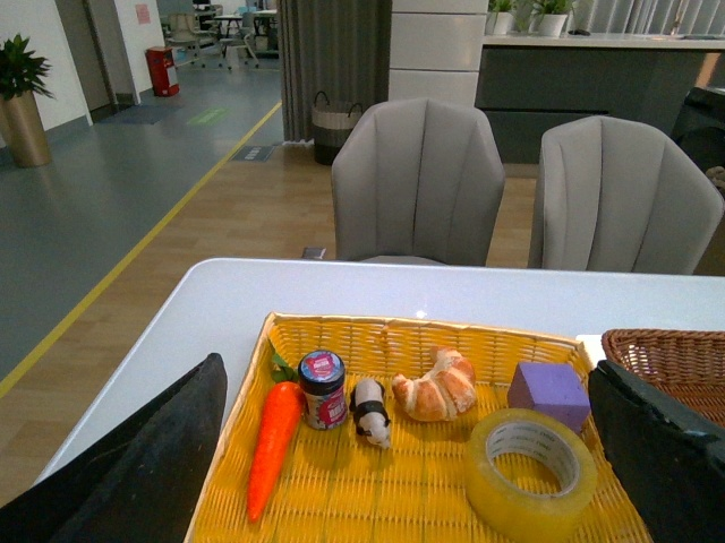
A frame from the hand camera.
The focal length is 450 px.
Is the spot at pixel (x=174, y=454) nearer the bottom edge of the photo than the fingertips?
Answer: yes
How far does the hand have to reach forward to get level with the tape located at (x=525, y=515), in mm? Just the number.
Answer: 145
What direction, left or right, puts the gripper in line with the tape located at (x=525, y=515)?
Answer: right
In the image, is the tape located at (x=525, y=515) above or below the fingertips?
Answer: below
